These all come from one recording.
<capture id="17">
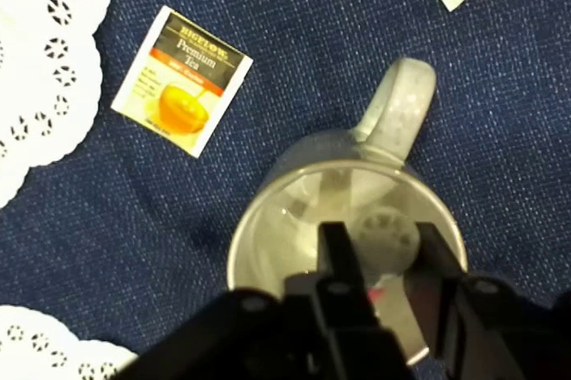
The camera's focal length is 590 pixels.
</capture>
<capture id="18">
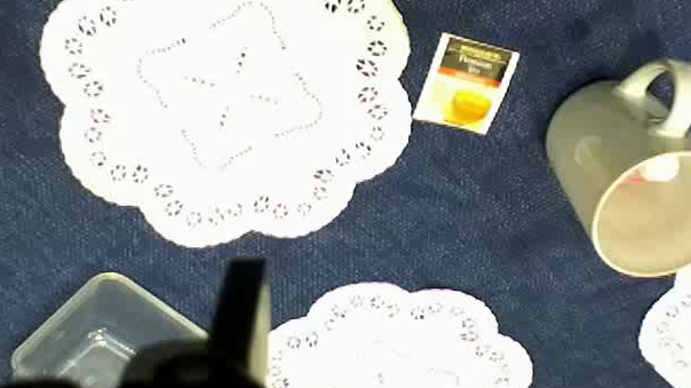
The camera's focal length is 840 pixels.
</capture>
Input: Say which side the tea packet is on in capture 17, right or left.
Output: left
